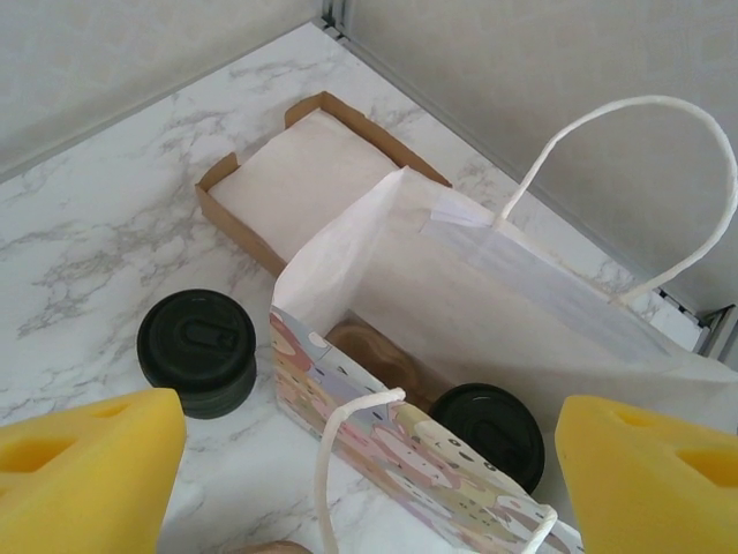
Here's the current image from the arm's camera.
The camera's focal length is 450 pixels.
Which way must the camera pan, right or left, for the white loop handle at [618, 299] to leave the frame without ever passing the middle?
Left.

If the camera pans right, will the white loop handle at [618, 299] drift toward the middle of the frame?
Yes.

